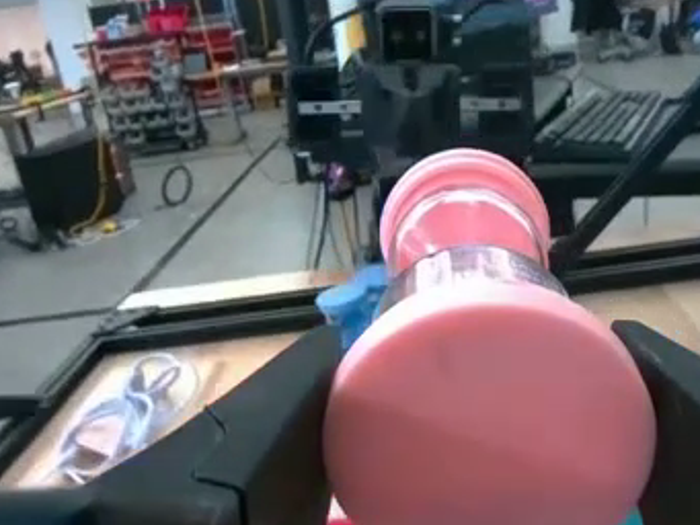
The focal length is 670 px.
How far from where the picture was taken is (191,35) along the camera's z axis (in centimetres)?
516.4

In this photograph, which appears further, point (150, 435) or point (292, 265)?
point (292, 265)

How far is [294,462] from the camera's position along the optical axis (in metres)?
0.074

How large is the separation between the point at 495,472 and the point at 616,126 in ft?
3.360

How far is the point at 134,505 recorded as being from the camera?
4.3 cm

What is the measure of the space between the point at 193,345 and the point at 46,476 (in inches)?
8.61

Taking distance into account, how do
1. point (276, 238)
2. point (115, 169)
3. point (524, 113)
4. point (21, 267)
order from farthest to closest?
point (115, 169)
point (21, 267)
point (276, 238)
point (524, 113)

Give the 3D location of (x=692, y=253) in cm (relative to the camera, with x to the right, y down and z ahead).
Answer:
(38.5, -1.0, 71.0)

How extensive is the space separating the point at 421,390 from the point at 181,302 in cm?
79.7

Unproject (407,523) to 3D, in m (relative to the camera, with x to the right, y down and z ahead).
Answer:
(0.007, 0.033, 0.085)

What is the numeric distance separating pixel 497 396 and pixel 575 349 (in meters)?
0.011

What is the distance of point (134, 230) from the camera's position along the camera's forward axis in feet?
13.870

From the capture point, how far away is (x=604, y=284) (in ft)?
2.280

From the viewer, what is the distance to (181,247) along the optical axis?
3.777m

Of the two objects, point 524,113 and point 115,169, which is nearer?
point 524,113

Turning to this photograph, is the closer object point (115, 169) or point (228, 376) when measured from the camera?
point (228, 376)

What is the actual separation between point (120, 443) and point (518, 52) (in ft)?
3.239

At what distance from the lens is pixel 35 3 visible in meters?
4.995

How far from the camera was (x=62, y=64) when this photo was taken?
517.5 centimetres

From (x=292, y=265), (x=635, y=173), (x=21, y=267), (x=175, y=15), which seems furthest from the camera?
(x=175, y=15)

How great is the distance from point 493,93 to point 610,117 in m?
0.623

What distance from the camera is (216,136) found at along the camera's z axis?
5.734 m

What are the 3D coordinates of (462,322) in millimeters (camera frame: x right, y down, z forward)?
(13, 7, 78)
